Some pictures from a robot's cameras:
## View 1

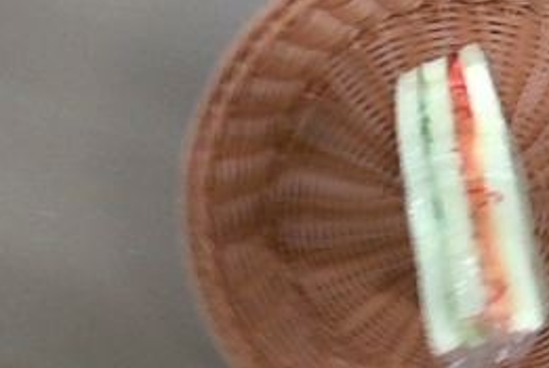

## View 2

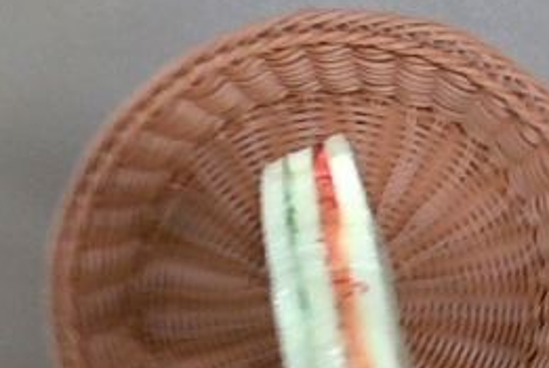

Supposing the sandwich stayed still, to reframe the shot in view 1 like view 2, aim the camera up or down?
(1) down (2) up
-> 2
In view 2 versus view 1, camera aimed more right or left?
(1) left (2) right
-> 2
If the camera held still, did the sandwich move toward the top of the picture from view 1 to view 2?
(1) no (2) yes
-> 1
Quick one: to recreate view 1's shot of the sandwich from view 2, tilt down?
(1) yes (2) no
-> 1
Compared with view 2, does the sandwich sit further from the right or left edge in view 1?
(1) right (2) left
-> 2
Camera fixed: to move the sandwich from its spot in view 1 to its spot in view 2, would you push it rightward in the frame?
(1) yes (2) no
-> 2
